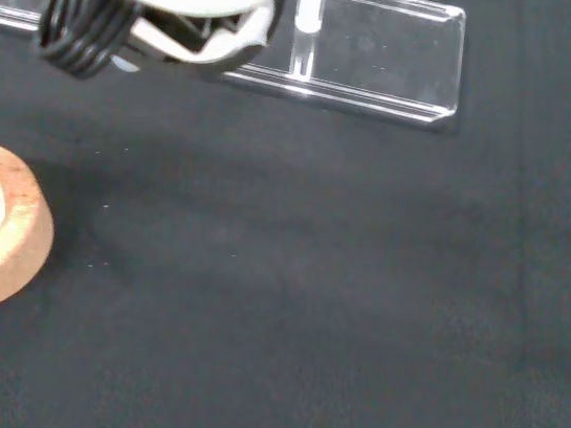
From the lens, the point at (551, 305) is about thirteen inches away.
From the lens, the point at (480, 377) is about twelve inches away.
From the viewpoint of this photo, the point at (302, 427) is eleven inches away.
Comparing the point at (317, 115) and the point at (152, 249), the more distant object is the point at (317, 115).
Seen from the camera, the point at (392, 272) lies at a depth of thirteen inches.
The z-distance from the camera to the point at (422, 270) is thirteen inches.
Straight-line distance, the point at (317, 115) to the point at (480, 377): seven inches.
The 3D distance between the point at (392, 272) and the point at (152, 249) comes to five inches.
